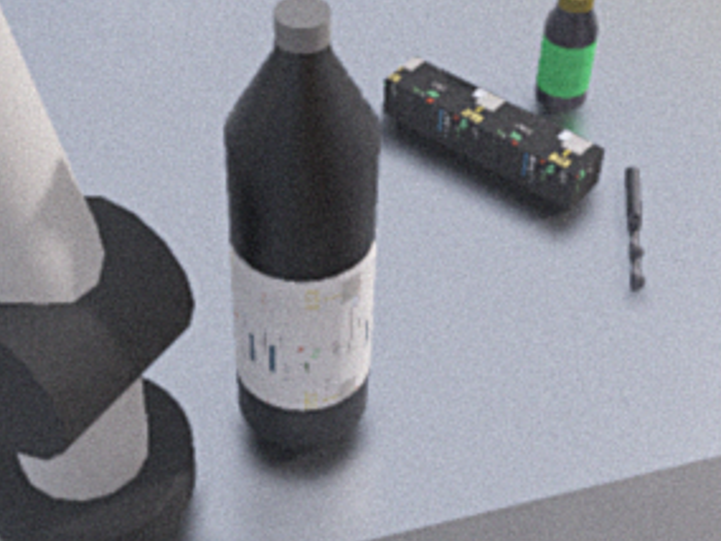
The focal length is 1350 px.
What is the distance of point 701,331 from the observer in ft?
3.16

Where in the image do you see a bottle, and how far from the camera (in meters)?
(303, 234), 0.743 meters

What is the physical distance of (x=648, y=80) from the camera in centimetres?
116.8

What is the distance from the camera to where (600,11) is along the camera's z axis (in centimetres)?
123.9

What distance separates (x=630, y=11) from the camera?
1240 mm

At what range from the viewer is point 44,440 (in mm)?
722
